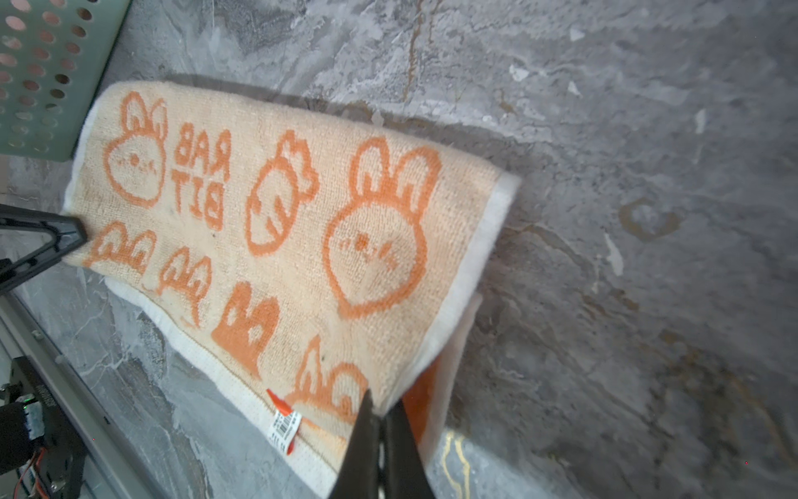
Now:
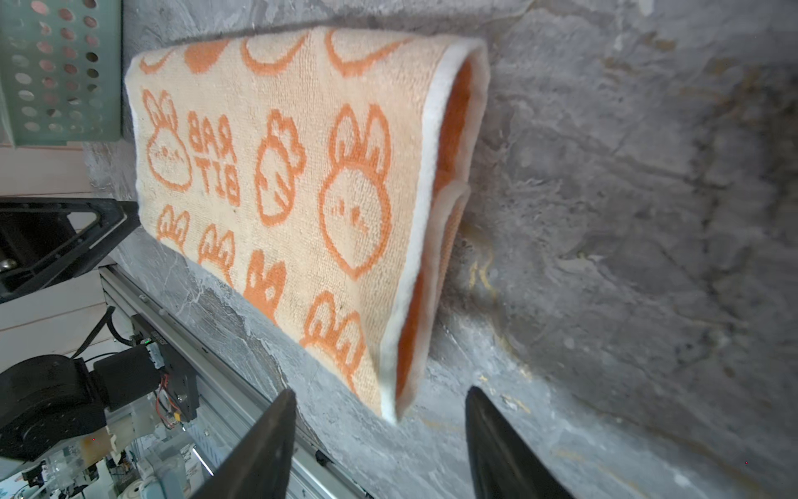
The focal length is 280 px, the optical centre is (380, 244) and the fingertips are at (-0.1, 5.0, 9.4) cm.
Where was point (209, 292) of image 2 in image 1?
[136, 362]
